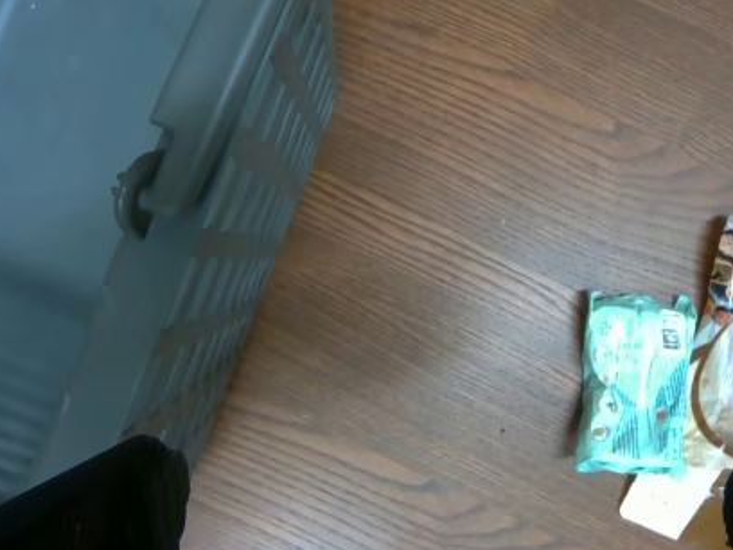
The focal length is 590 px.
- the surface at (26,547)–the surface at (385,268) distance (millimeters): 344
- the surface at (385,268) depth (from camera) (millimeters): 409
- depth to the surface at (311,193) (millimeters): 415
- measured depth of the surface at (26,547) (millimeters): 71
- line length the surface at (525,112) to the surface at (340,502) (millimeters): 302
- depth to the surface at (419,191) (millimeters): 407
- the surface at (635,200)–the surface at (311,193) distance (millimeters): 228
- range to the surface at (525,112) (millimeters): 399
